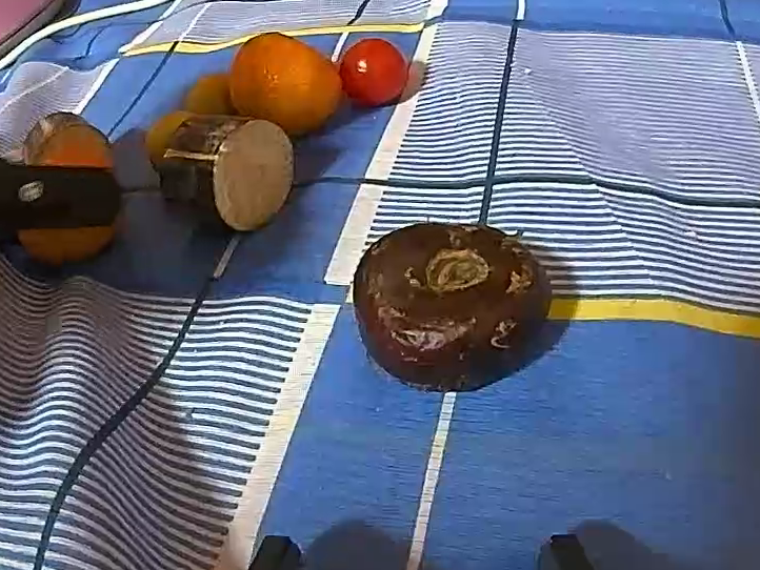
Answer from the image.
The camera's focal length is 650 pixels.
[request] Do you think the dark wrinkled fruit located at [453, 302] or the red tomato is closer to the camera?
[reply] The dark wrinkled fruit
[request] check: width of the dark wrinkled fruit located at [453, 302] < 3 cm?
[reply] No
